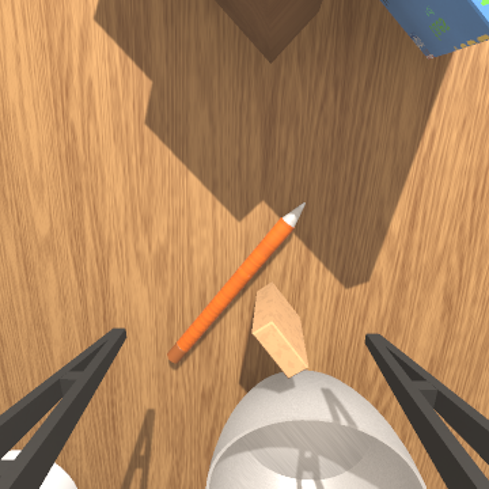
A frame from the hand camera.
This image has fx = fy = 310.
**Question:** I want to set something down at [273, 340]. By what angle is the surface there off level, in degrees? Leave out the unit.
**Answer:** 1

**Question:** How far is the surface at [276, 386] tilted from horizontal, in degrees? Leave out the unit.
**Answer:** 74

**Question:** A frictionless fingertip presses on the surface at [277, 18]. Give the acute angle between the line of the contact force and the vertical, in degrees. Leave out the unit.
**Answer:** 90

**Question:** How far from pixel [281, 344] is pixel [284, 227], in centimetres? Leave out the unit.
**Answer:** 6.3

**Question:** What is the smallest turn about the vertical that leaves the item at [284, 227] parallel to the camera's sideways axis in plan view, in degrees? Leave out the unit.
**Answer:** 52

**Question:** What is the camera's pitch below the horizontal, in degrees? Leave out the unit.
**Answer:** 74

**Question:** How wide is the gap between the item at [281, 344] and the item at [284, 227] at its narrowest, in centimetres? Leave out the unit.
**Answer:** 0.9

